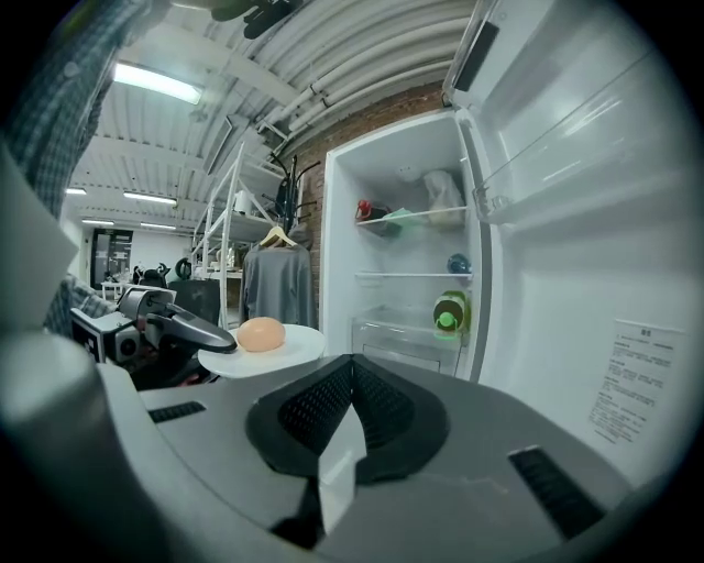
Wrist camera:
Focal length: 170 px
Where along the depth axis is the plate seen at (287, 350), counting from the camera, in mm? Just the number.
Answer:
182
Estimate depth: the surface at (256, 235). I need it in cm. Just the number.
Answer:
156.3
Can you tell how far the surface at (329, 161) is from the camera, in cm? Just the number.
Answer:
54.0
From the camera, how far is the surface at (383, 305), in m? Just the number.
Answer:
0.871
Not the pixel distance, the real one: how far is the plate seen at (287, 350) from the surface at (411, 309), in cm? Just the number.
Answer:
71.8
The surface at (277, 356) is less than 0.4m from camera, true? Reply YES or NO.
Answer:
YES
